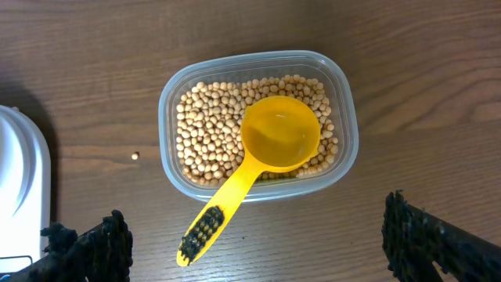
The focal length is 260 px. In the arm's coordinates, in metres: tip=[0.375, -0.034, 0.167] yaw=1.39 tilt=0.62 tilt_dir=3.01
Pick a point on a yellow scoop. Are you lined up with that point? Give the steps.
Yellow scoop: pixel (280, 130)
Going straight down, the gripper lands at: (254, 205)
Offset right in the image ≈ 0.023 m
Offset up in the image ≈ 0.066 m
Image right, in the arm's axes = (cos(yaw), sin(yaw)) = (cos(1.39), sin(1.39)) = (0.180, 0.984)
Image up, in the arm's axes = (-sin(yaw), cos(yaw)) = (-0.984, 0.180)
Move = offset right * image right + offset up * image up = 0.023 * (0.180, 0.984) + 0.066 * (-0.984, 0.180) = (-0.061, 0.035) m
Goal = tip + move = (0.375, -0.034) + (-0.061, 0.035) = (0.314, 0.001) m
Distance to move = sqrt((-0.061)^2 + 0.035^2) = 0.070 m
Lined up (within 0.02 m)? 0.070 >= 0.02, so no
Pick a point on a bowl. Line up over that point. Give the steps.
Bowl: pixel (237, 69)
Going straight down, the gripper lands at: (254, 205)
Offset right in the image ≈ -0.014 m
Offset up in the image ≈ 0.119 m
Image right, in the arm's axes = (cos(yaw), sin(yaw)) = (cos(1.39), sin(1.39)) = (0.180, 0.984)
Image up, in the arm's axes = (-sin(yaw), cos(yaw)) = (-0.984, 0.180)
Move = offset right * image right + offset up * image up = -0.014 * (0.180, 0.984) + 0.119 * (-0.984, 0.180) = (-0.120, 0.008) m
Goal = tip + move = (0.375, -0.034) + (-0.120, 0.008) = (0.255, -0.026) m
Distance to move = sqrt((-0.120)^2 + 0.008^2) = 0.120 m
Lined up to begin with (within 0.02 m)? 0.120 >= 0.02, so no
